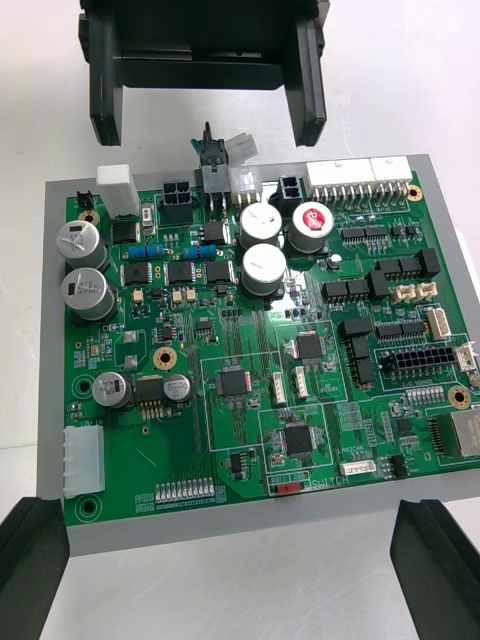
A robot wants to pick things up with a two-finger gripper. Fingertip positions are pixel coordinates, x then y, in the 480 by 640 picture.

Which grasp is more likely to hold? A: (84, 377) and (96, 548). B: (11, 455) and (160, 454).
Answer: B

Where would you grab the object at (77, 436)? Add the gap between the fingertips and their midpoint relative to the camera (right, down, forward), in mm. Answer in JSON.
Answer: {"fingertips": [[37, 465], [135, 453]], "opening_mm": 36, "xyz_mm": [-55, 51, 145]}

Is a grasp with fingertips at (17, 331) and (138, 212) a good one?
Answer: No

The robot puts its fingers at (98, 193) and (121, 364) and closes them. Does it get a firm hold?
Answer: No

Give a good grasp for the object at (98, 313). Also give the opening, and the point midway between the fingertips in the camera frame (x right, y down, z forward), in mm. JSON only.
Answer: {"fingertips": [[41, 284], [137, 267]], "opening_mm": 40, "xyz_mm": [-61, -19, 165]}

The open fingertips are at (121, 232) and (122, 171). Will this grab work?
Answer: Yes

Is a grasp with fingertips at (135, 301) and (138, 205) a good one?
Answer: No

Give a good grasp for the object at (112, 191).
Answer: [[116, 246], [126, 159]]

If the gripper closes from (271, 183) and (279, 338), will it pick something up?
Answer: No

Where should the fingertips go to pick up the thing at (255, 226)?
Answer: [[233, 183], [290, 338]]

